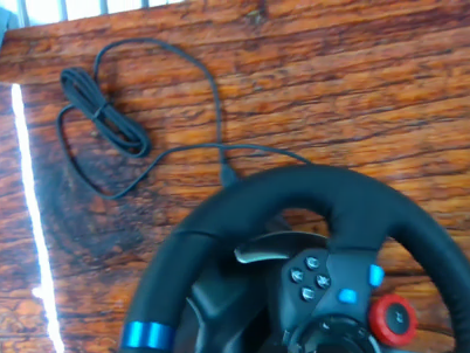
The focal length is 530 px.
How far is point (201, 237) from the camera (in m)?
0.31
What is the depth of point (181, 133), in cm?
50.1
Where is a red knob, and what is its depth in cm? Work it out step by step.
Pixel: (393, 322)
Edge pixels: (392, 295), (392, 346)
Size in the image = 346 - 295 = 51 px
Actual size ≈ 3.5 cm
Depth = focal length · actual size / size in the image = 530 · 3.5 / 51 = 36.4 cm
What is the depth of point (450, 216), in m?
0.48
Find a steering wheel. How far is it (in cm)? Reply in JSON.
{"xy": [370, 214], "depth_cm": 37.4}
